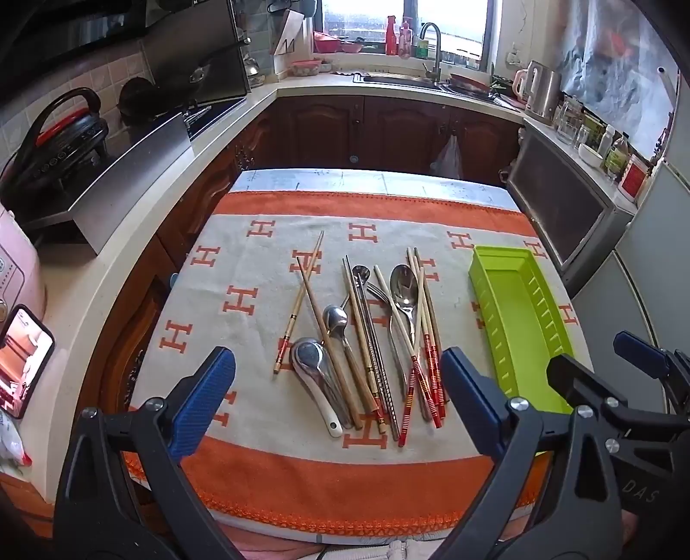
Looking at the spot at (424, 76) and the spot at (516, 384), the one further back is the spot at (424, 76).
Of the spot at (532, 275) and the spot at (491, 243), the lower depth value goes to the spot at (532, 275).
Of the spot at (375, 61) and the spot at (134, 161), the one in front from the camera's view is the spot at (134, 161).
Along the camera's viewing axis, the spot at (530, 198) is 0.87 metres out.
